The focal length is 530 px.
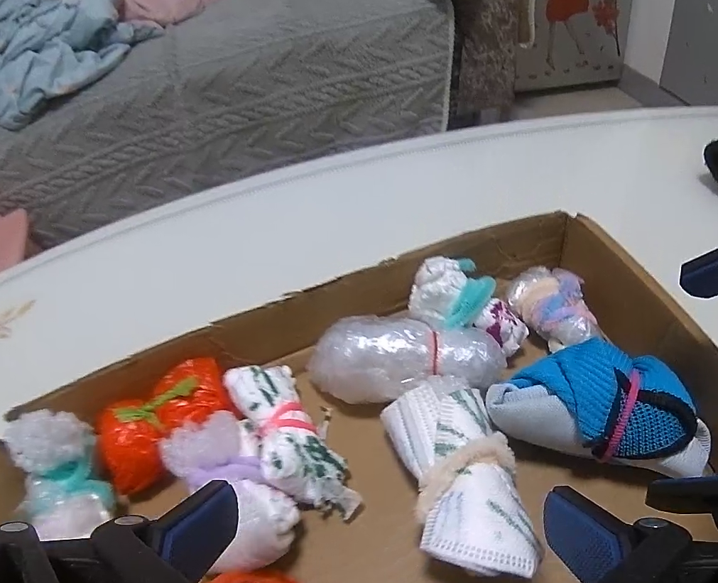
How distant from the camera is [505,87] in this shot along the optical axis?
117.3 centimetres

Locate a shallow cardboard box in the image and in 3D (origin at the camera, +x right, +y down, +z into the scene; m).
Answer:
(631, 287), at (0.129, -0.005, 0.235)

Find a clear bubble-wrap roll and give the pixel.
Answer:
(403, 358)

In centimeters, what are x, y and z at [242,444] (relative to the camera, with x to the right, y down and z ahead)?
(-4.5, 5.8, 19.6)

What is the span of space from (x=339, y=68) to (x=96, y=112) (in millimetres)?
455

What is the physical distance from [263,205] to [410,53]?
0.764 metres

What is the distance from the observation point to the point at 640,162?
1.250ft

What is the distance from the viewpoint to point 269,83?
3.095ft

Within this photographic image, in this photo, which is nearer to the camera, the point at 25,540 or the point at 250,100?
the point at 25,540

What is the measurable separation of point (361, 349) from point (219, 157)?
868 millimetres

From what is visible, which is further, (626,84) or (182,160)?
(626,84)

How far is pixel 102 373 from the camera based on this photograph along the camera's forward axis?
0.221m

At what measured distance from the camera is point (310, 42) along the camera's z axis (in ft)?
3.028

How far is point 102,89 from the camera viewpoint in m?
0.866

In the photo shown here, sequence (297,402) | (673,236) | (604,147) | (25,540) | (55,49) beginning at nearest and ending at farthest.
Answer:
(25,540) → (297,402) → (673,236) → (604,147) → (55,49)

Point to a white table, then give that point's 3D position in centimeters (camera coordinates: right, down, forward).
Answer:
(325, 188), at (-2.4, -7.3, 37.4)

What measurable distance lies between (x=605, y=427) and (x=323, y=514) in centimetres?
11.9

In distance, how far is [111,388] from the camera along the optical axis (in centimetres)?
22.3

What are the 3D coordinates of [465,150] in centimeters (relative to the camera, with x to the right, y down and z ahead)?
(7.9, -10.9, 39.6)

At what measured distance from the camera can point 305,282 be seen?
0.311 meters
